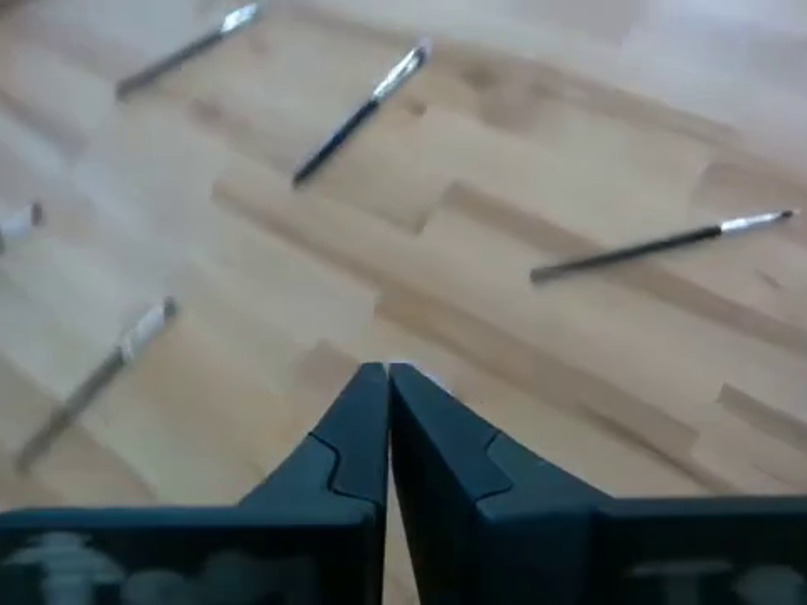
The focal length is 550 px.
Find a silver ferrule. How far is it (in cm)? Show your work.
Position in the image: (416, 59)
Edge pixels: (375, 99), (430, 44)
Apparent size = √((430 − 375)² + (99 − 44)²) = 78 px
Physical size ≈ 5.7 cm
Distance = focal length × physical size / apparent size = 550 × 5.7 / 78 = 40.2 cm
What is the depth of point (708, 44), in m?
0.339
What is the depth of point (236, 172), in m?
0.402
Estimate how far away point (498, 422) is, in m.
0.303
